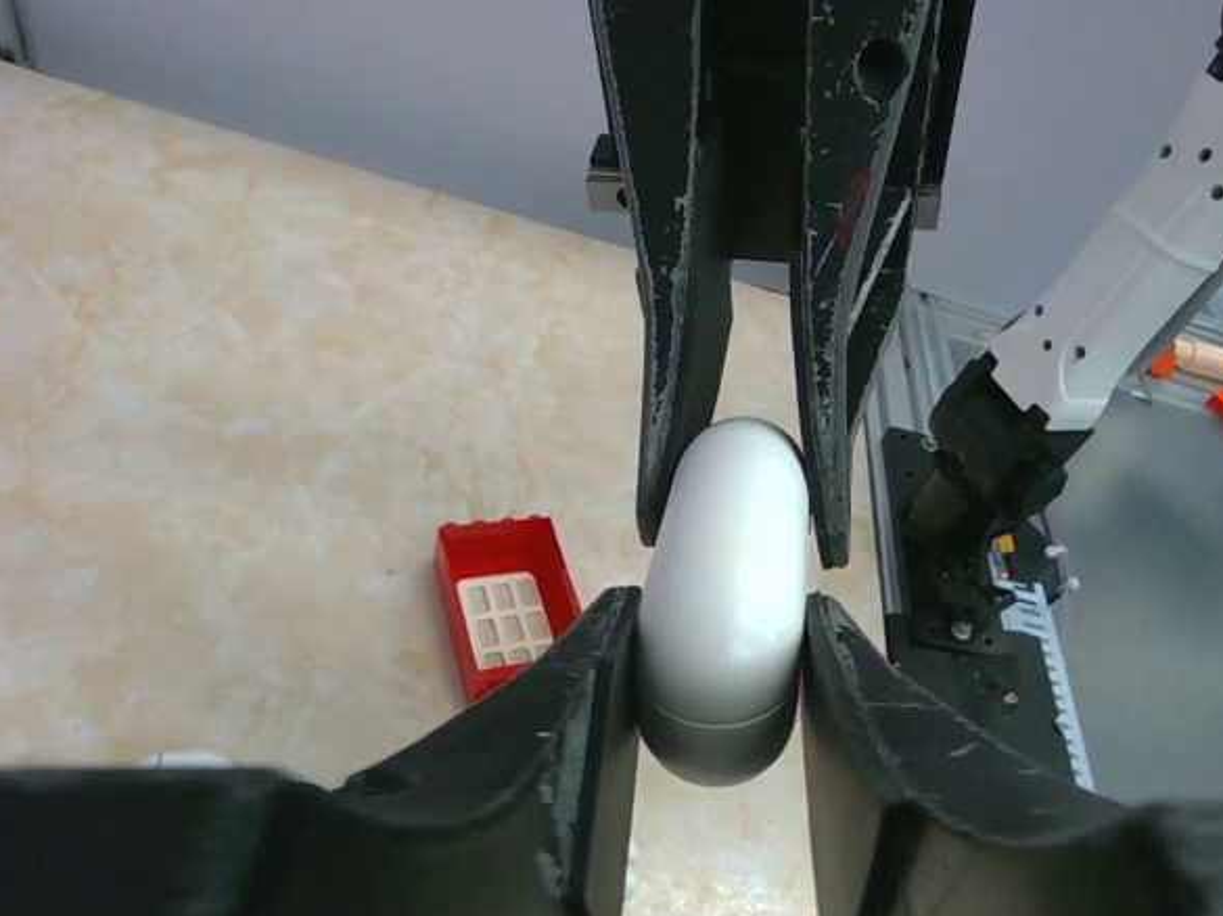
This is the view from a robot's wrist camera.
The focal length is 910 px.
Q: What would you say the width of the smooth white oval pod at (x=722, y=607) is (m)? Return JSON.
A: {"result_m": 0.023}
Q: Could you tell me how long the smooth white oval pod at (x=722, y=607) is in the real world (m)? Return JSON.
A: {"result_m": 0.057}
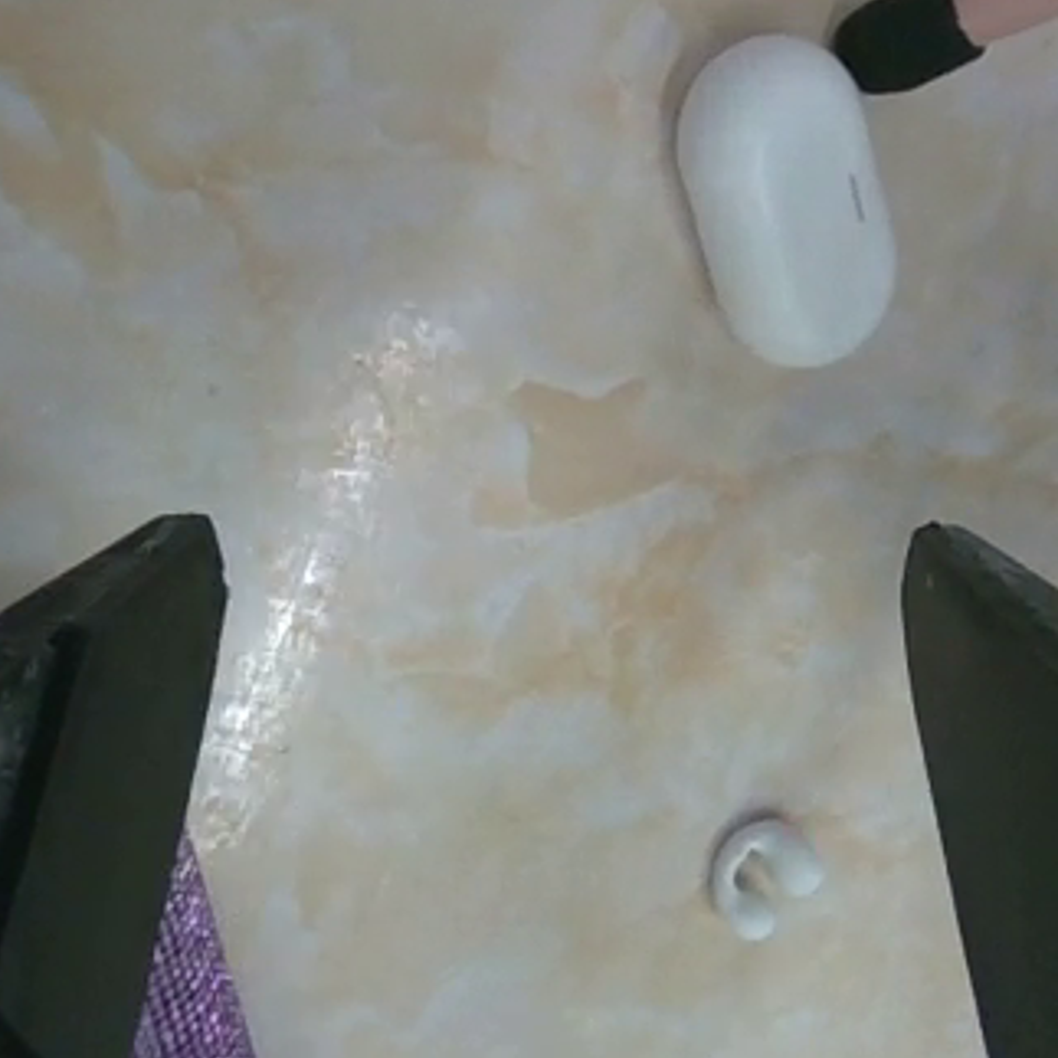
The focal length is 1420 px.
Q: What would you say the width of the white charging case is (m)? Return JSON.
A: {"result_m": 0.036}
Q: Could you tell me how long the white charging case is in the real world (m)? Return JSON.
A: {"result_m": 0.065}
